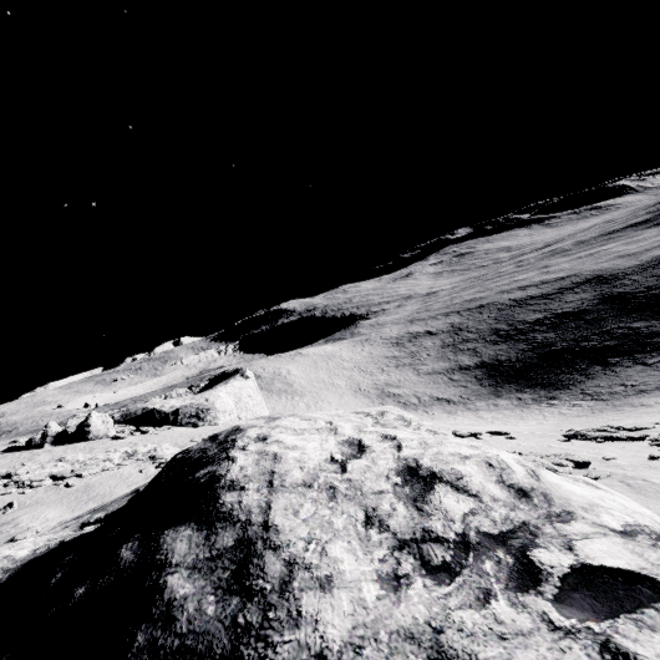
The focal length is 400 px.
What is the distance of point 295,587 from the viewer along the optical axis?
4.41 metres

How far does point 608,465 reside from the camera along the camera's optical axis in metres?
16.5

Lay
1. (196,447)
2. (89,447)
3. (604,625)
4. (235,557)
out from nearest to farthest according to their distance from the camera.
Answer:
(604,625) → (235,557) → (196,447) → (89,447)

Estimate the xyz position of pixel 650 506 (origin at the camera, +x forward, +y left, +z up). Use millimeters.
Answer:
(11640, -9022, -4959)

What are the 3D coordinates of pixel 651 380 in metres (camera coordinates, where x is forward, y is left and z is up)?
(49.39, -39.23, -6.18)

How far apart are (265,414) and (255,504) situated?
55.1 meters

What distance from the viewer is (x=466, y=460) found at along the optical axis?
6593 millimetres

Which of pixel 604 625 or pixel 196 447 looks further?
pixel 196 447

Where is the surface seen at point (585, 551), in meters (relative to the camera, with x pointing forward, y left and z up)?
(4.80, -2.95, -2.55)

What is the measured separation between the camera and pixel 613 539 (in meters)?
5.02

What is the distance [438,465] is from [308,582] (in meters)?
2.85

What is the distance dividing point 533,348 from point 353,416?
7739 centimetres

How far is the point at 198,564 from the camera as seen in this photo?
15.8ft

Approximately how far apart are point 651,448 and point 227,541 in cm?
2182

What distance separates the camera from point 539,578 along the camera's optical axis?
4.46 metres

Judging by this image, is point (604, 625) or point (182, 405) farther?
point (182, 405)

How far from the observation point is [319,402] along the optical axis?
232 ft

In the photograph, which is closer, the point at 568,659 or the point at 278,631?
the point at 568,659

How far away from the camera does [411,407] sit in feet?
223

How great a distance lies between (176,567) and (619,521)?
581 cm

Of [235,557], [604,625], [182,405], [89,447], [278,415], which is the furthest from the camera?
[182,405]

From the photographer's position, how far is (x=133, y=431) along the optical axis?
126 feet

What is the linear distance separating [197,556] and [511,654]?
3390 mm
